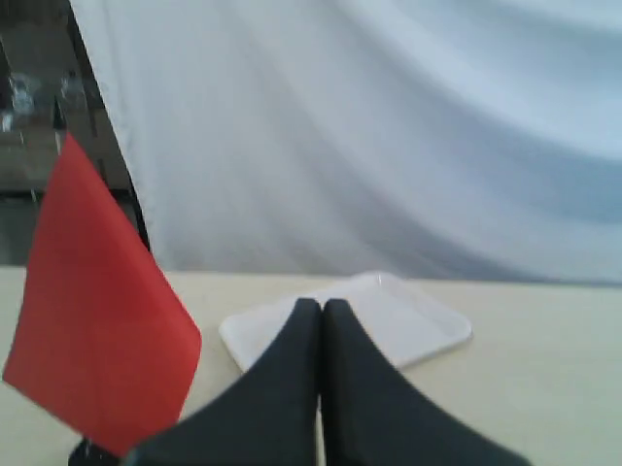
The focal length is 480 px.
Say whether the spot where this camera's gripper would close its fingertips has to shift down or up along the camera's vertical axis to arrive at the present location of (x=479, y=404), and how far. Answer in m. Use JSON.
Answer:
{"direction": "down", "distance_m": 0.146}

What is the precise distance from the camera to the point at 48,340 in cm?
36.6

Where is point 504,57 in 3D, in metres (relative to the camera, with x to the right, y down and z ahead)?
(0.436, -0.348, 1.080)

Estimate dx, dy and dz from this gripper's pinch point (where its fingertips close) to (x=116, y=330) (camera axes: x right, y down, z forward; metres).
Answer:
(-0.146, 0.054, 0.239)

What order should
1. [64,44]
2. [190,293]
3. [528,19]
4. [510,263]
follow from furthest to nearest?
[64,44], [510,263], [528,19], [190,293]

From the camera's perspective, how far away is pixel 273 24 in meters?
1.112

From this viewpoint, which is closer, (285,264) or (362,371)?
(362,371)

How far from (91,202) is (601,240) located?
3.968 ft

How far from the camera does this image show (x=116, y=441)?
0.363 meters

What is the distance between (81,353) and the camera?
362 millimetres

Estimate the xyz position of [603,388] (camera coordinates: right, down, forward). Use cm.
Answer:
(28.0, 16.8, 46.2)

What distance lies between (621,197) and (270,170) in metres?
0.850

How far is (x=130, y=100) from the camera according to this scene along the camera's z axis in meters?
1.244

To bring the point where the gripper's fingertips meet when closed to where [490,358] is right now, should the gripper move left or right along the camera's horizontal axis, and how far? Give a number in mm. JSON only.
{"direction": "right", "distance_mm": 192}

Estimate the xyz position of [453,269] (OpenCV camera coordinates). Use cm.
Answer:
(38.1, 15.0, 127.5)

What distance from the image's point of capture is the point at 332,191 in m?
1.256

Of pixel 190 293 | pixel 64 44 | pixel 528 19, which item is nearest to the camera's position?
pixel 190 293

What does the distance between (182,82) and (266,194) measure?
0.356 meters

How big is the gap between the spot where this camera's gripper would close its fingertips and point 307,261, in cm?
124.1

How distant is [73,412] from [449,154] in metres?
1.000

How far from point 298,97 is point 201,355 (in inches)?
30.37

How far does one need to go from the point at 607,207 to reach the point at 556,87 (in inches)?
12.47

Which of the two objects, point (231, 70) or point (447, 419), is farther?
point (231, 70)

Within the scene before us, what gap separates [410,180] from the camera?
3.958 ft

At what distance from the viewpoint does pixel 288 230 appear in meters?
1.325

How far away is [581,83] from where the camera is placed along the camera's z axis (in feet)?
3.529

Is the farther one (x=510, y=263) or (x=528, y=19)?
(x=510, y=263)
